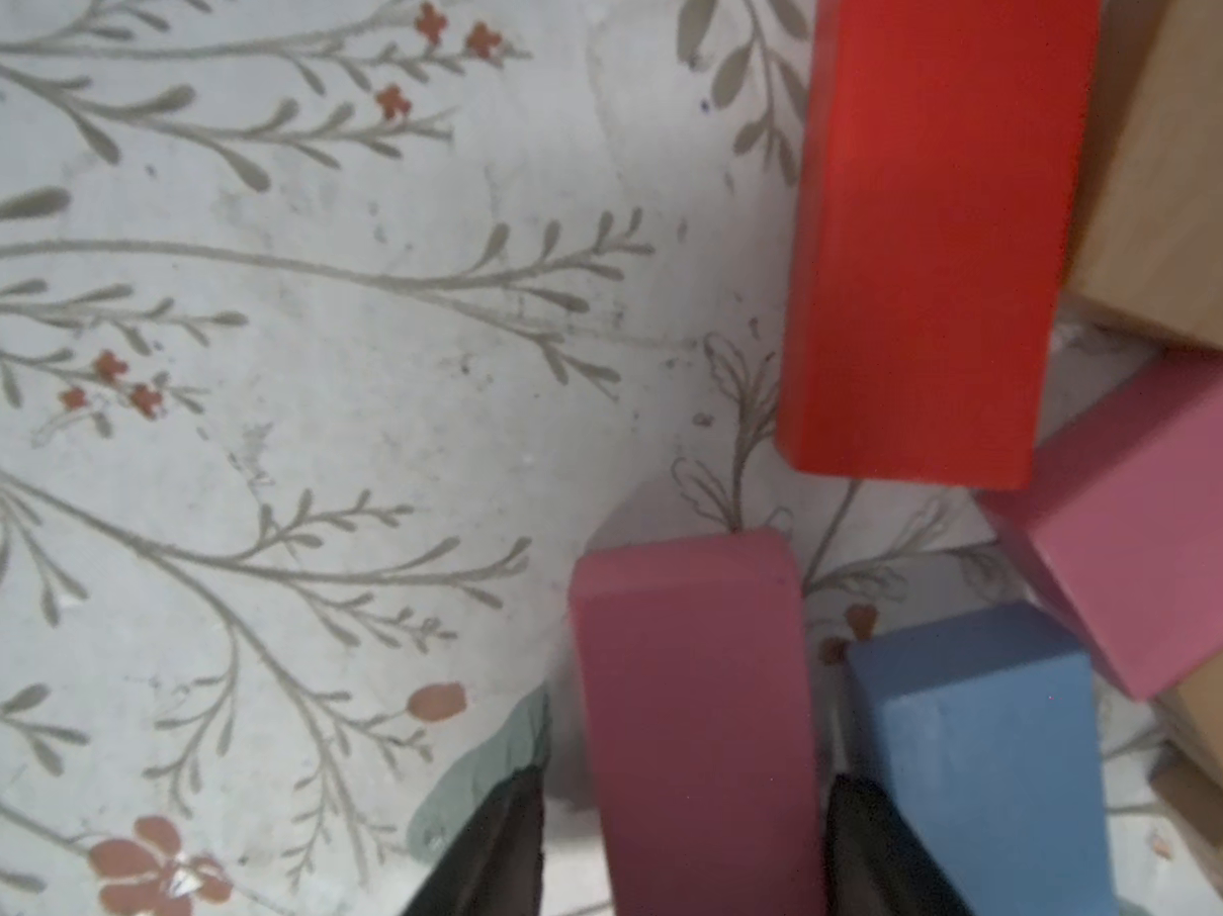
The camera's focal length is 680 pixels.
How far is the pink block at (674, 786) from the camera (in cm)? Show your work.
Real size ≈ 2.8 cm
Endpoints: (596, 796), (815, 769)
Apparent size = √((815 - 596)² + (796 - 769)²) = 221 px
Distance from the camera = focal length · real size / apparent size = 680 · 2.8 / 221 = 8.6 cm
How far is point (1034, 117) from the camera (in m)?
0.076
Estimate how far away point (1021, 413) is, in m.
0.082
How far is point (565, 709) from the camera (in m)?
0.101
